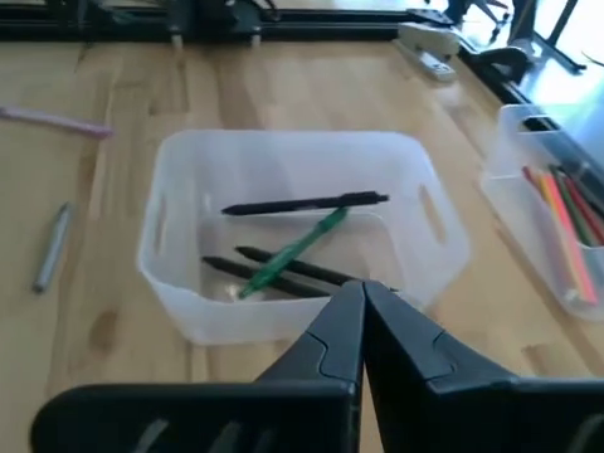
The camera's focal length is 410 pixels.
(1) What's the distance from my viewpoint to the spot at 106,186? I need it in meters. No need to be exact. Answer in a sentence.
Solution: Looking through the camera, the spot at 106,186 is about 0.37m away.
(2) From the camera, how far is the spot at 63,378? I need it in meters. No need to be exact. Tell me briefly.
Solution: The camera depth at the spot at 63,378 is 0.26m.
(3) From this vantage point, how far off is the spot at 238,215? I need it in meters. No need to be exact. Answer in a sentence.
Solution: Along the camera's viewing axis, the spot at 238,215 is 0.36m out.
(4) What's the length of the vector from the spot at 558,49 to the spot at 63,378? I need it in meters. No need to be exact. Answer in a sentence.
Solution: The segment joining the spot at 558,49 and the spot at 63,378 has a length of 3.63m.
